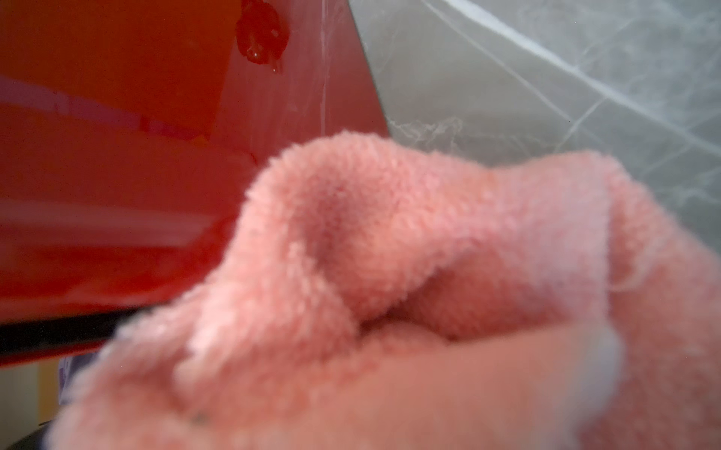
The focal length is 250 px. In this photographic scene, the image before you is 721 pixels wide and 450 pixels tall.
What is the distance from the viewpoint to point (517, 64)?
0.310 ft

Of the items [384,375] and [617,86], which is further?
[617,86]

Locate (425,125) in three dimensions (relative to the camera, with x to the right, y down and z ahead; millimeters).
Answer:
(33, -40, 114)

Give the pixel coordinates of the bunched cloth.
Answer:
[389, 273]

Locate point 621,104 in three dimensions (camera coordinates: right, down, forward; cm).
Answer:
(8.2, -3.2, 7.6)

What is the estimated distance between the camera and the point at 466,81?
0.105 m

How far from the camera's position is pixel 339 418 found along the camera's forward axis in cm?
4.6

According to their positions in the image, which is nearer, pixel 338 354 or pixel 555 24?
pixel 338 354

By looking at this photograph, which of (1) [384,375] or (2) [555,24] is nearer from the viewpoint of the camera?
(1) [384,375]

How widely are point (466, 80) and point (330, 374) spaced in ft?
0.368

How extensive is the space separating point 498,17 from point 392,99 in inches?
1.96

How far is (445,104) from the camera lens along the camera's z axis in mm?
109

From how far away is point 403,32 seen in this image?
0.128 metres

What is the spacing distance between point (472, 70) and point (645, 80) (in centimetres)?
5.1

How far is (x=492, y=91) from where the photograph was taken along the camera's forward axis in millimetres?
99

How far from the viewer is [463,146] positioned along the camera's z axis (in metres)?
0.102

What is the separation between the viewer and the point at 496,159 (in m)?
0.094

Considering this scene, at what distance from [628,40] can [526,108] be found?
0.029m
